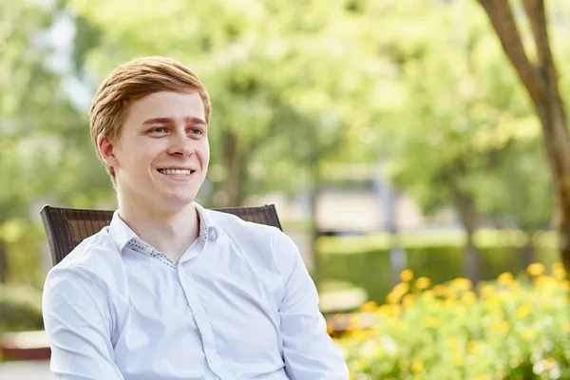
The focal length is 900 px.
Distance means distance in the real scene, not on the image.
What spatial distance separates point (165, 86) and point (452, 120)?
13.9 m

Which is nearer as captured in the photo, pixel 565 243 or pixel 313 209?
pixel 565 243

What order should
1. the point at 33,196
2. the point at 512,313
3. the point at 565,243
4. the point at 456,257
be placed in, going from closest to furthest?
the point at 565,243 → the point at 512,313 → the point at 33,196 → the point at 456,257

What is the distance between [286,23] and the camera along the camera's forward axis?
44.8 ft

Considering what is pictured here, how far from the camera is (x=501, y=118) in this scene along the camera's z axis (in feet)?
50.9

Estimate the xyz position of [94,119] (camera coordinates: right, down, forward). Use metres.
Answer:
(-0.39, -0.15, 1.85)

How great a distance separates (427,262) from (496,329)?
14.9 m

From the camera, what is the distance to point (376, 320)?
6461 millimetres

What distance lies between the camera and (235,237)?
201 centimetres

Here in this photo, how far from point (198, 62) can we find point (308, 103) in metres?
1.92

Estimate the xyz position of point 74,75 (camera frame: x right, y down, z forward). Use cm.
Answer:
(-349, -190, 1498)

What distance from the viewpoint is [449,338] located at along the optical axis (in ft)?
16.9

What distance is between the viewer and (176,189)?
180 cm

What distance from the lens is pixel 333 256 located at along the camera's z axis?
18.8 m

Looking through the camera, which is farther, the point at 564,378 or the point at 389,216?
the point at 389,216

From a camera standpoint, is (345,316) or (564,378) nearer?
(564,378)

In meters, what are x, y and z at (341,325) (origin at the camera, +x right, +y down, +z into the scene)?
(0.70, 1.69, 11.27)

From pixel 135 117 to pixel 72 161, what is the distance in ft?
44.8

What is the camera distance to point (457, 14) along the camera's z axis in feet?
51.2

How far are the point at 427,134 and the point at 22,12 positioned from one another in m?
7.15

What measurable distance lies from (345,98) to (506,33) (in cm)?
1029

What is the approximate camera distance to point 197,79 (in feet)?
6.04

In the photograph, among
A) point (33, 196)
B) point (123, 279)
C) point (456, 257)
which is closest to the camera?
point (123, 279)
